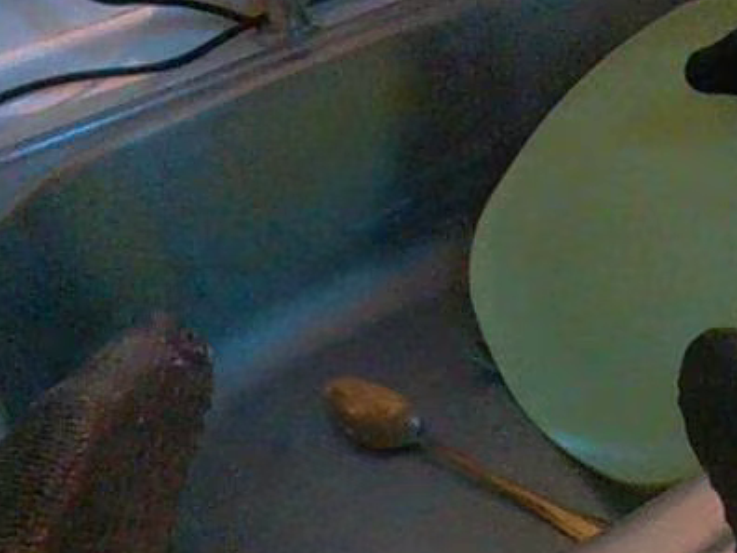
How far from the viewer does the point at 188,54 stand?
1.655ft

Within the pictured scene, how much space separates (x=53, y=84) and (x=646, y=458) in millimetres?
407

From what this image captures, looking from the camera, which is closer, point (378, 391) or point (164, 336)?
point (164, 336)

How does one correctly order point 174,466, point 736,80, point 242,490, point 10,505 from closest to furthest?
point 10,505 → point 174,466 → point 736,80 → point 242,490

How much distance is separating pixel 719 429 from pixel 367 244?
437 millimetres

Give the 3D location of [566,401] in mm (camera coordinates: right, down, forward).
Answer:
(107, 68, 403)

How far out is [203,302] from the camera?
0.47 metres

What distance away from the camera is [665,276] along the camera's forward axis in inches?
14.04

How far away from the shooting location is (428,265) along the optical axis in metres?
0.54

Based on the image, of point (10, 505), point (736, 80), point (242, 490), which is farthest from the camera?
point (242, 490)

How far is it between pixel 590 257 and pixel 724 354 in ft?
1.03

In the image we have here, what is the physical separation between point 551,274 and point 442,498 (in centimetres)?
13.7

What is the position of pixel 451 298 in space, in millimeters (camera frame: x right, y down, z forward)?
(58, 16, 523)

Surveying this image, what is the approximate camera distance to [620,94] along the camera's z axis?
38.9 cm

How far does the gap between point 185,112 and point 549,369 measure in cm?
25.4

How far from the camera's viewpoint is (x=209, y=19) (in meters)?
0.51

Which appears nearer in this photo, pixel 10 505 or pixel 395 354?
pixel 10 505

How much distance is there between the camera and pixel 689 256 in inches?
13.65

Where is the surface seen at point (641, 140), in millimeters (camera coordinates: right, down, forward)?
(137, -68, 376)

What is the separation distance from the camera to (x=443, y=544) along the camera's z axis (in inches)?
14.49

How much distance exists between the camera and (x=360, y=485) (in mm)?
410

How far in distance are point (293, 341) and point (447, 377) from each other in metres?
0.11
